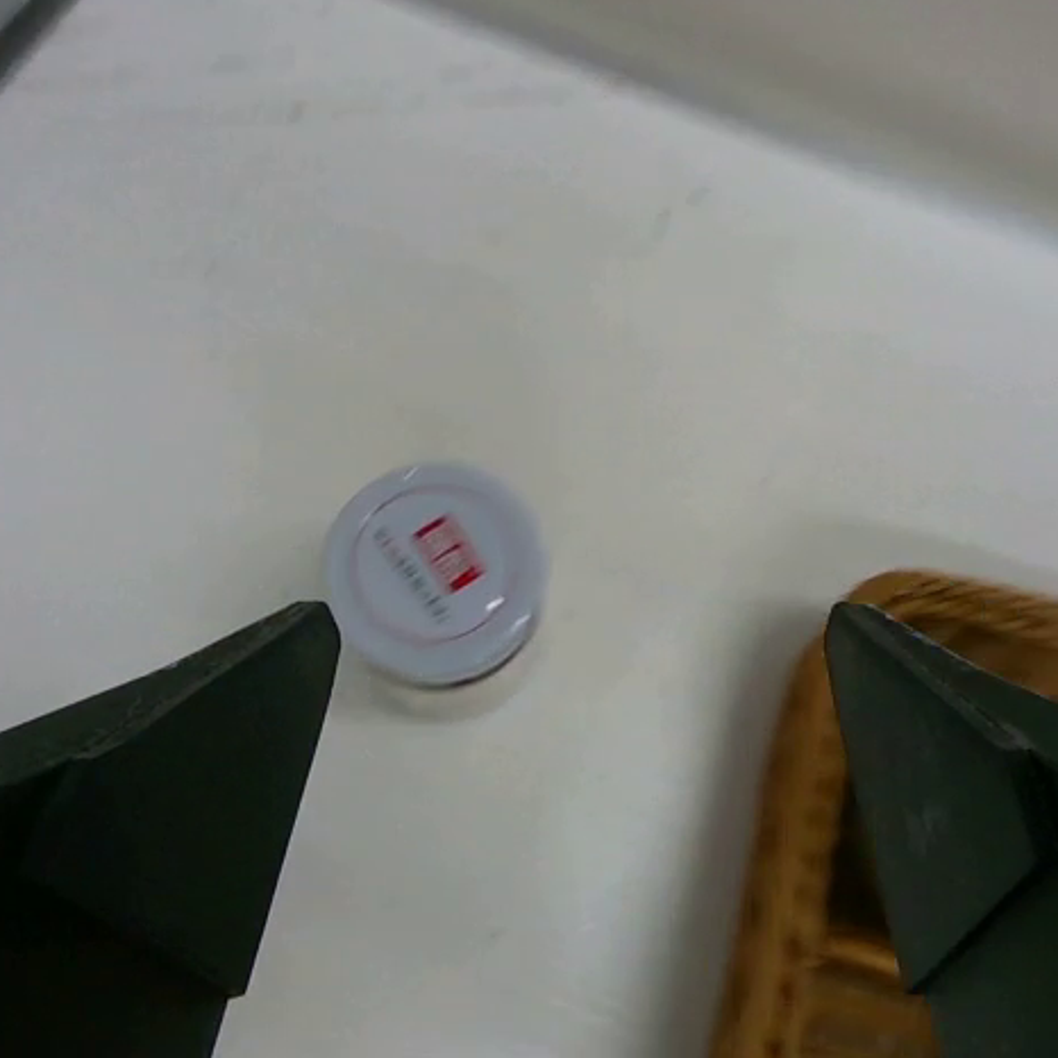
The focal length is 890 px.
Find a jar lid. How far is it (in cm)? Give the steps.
Location: (432, 552)
Edges: (409, 469), (463, 683)
Span in the image = sqrt((463 - 409)^2 + (683 - 469)^2) = 221 px
True span: about 6.1 cm
Depth = focal length * true span / span in the image = 890 * 6.1 / 221 = 24.6 cm
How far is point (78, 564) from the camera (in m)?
0.323
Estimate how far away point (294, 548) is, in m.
0.335
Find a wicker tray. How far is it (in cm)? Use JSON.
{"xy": [782, 972], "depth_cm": 25.1}
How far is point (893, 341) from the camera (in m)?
0.399
